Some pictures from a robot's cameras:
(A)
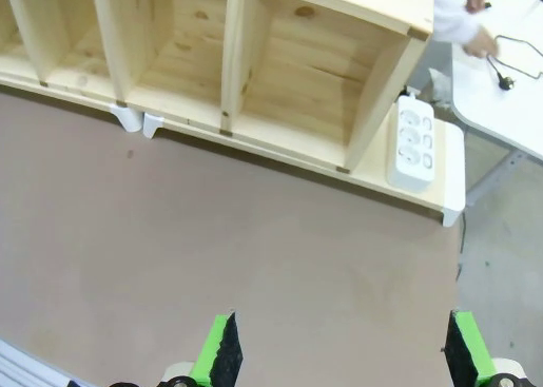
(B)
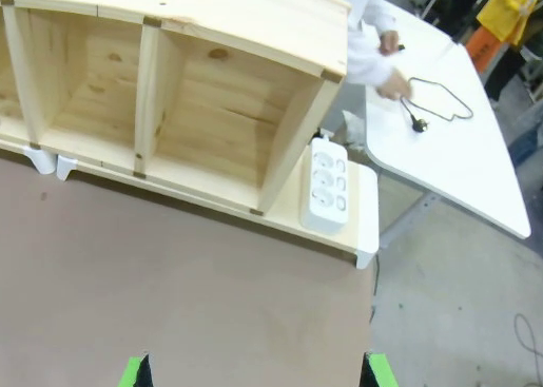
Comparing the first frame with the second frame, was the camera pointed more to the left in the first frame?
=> yes
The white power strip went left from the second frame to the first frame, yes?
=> no
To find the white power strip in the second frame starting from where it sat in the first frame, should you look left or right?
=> left
